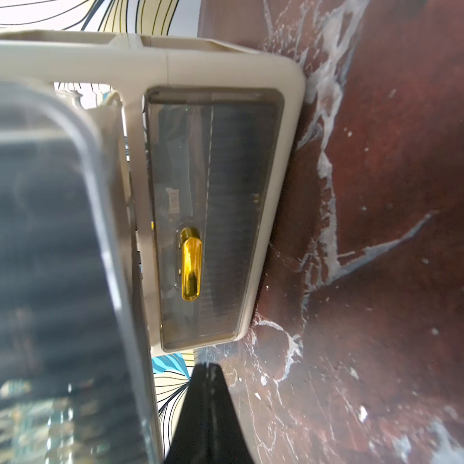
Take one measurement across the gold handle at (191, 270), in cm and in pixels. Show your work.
Physical size ≈ 4.8 cm
Edge pixels: (191, 227), (191, 301)
Size in pixels = 301 − 227 = 74 px
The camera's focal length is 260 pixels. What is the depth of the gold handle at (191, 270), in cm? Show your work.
Depth = focal length × physical size ÷ size in pixels = 260 × 4.8 ÷ 74 = 16.9 cm
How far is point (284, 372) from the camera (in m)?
0.180
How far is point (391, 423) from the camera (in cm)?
9.8
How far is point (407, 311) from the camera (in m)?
0.088
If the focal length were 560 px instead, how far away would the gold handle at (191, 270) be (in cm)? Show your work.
Depth = focal length × physical size ÷ size in pixels = 560 × 4.8 ÷ 74 = 36.3 cm
